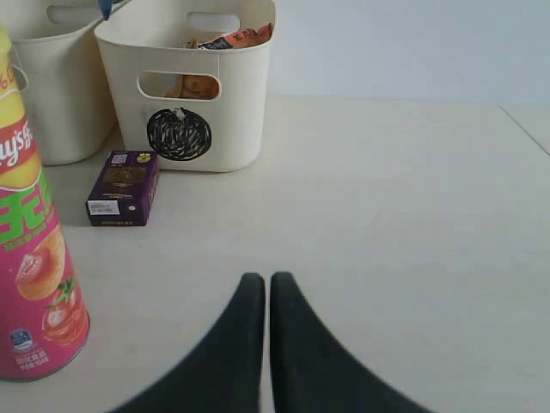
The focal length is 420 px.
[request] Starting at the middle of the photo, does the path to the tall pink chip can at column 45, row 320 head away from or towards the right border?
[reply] away from
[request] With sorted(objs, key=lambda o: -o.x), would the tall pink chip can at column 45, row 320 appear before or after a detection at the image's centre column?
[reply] after
